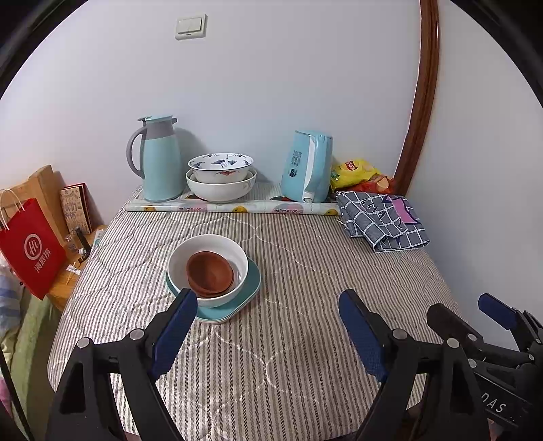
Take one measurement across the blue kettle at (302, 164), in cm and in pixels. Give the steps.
Actual span ≈ 12.8 cm
Opposite edges: (286, 161), (331, 172)
Span in the image = √((331 − 286)² + (172 − 161)²) = 46 px
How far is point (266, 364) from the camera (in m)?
0.258
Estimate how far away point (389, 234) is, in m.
0.443
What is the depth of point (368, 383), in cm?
23.3
